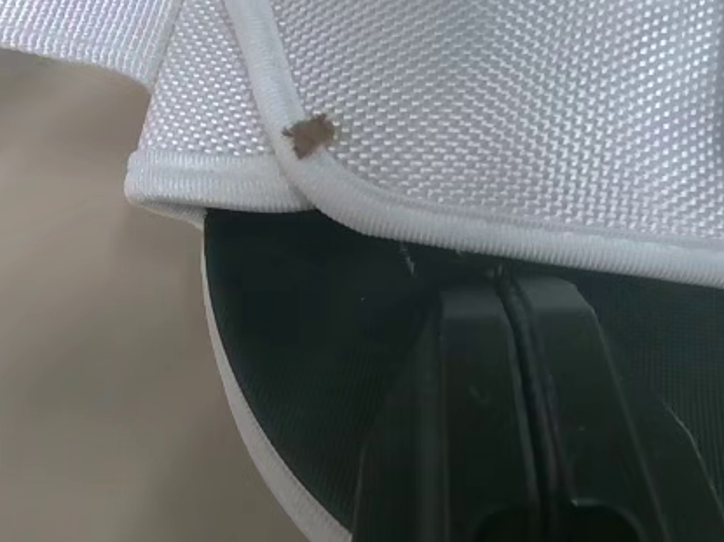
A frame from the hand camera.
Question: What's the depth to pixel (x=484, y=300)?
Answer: approx. 3.3 inches

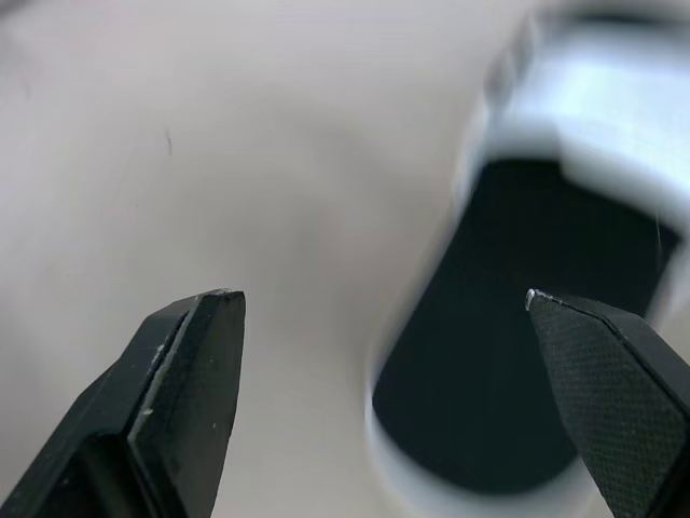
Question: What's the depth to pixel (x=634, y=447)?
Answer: approx. 2.5 inches

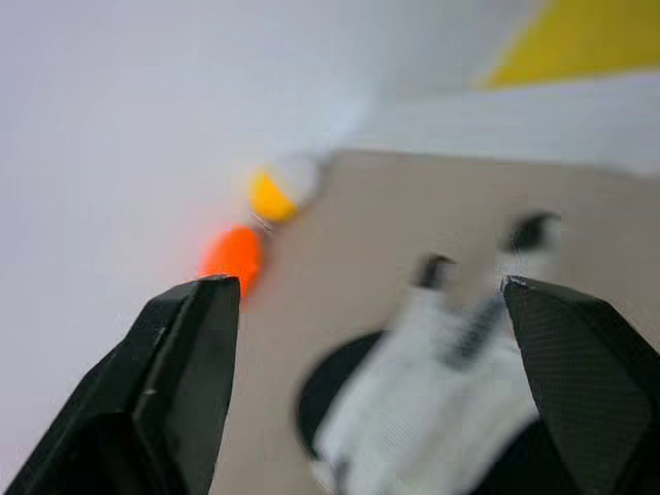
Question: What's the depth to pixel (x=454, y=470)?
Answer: approx. 7.8 inches

